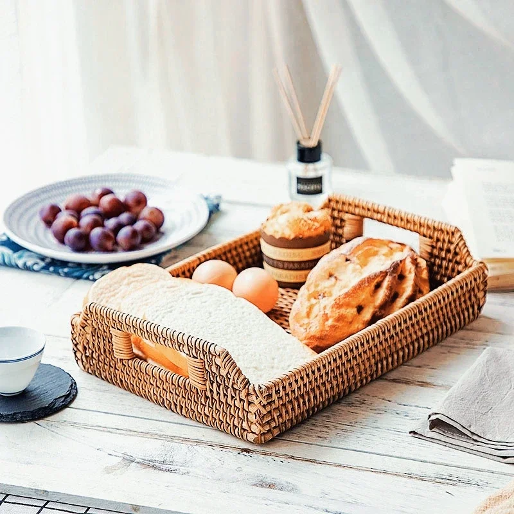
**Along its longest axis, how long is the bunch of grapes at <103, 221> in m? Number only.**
0.15

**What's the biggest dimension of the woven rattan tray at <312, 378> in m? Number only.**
0.40

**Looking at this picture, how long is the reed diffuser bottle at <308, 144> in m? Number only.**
0.19

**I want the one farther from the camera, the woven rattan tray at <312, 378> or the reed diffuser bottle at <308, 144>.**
reed diffuser bottle

